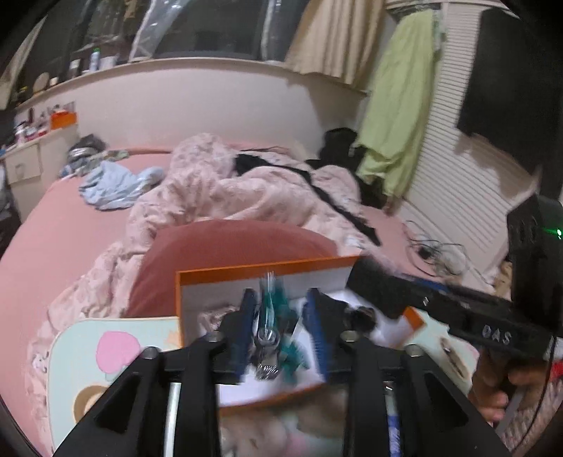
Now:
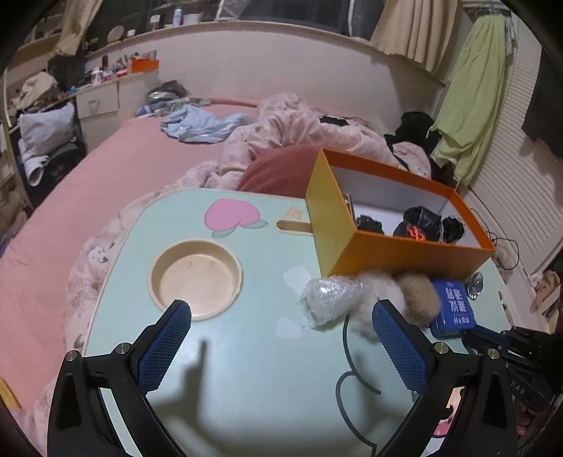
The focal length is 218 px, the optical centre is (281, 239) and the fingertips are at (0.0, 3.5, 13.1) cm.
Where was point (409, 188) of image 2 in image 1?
[298, 275]
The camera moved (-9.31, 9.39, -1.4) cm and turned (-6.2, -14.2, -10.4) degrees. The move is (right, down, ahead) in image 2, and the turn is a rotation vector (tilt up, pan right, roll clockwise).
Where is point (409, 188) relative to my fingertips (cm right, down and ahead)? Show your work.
Match in image 1: (298, 275)
Lens distortion: too large to triangulate
Depth ≈ 25.1 cm
Right of the camera ≈ 17.2 cm
Down from the camera ≈ -6.9 cm
From the fingertips = (right, down, depth) - fingertips = (17.2, -6.9, 25.1) - (0.0, 3.5, 13.1) = (17.2, -10.4, 12.0) cm
Is that point where the fingertips would close? no
